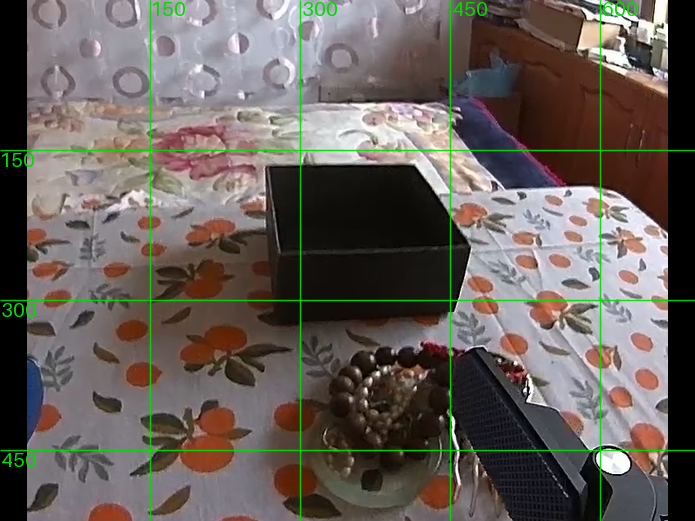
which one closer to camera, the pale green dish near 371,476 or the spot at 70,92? The pale green dish near 371,476 is closer.
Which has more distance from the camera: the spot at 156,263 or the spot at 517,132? That would be the spot at 517,132.
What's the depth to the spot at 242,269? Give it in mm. About 382 millimeters from the camera.
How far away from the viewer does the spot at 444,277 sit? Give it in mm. Depth: 337 millimeters.
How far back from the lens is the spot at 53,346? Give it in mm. The camera is 287 millimeters from the spot at 53,346.
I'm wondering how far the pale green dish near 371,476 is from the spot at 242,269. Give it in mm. Looks like 196 millimeters.
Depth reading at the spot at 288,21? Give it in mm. The camera is 2021 millimeters from the spot at 288,21.
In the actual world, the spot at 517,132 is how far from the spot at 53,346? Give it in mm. Around 2078 millimeters.
